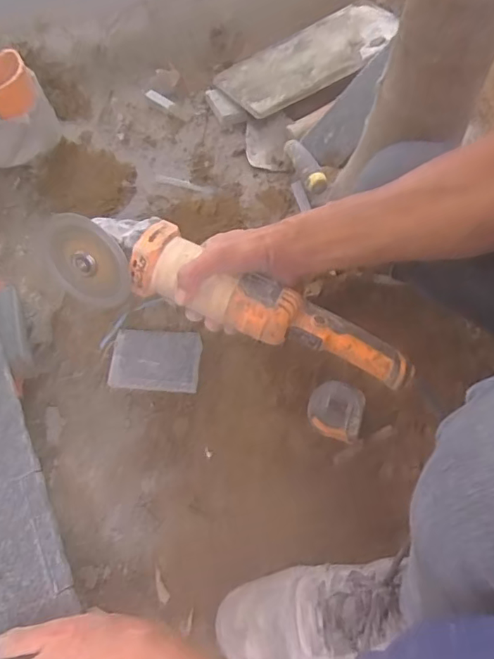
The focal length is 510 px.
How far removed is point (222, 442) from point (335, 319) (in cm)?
26.0

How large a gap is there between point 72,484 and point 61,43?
0.798 meters

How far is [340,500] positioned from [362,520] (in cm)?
3.4

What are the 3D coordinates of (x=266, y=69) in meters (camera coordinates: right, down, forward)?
(0.034, -0.456, 0.878)

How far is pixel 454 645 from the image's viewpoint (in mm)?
199

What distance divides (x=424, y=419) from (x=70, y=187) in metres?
0.666

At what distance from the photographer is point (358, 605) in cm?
52.1

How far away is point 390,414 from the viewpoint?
0.687 meters

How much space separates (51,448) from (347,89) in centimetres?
71.1

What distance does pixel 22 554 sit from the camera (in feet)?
1.682

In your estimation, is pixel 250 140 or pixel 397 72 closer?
pixel 397 72

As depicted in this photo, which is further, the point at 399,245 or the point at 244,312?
the point at 244,312

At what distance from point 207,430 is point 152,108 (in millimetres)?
589

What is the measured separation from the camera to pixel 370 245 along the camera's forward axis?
1.530 feet

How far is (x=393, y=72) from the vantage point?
499mm

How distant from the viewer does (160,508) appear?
65.2 cm

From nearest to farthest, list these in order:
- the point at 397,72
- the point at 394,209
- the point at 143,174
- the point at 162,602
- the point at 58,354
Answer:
the point at 394,209 < the point at 397,72 < the point at 162,602 < the point at 58,354 < the point at 143,174

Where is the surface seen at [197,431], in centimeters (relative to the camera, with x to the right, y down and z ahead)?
(-6.7, 13.7, 69.3)

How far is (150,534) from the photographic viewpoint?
2.090 feet

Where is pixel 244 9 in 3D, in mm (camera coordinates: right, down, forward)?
(-5, -644, 1002)

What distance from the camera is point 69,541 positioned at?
2.085 feet

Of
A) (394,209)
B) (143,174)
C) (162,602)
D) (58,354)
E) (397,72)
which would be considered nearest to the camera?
(394,209)
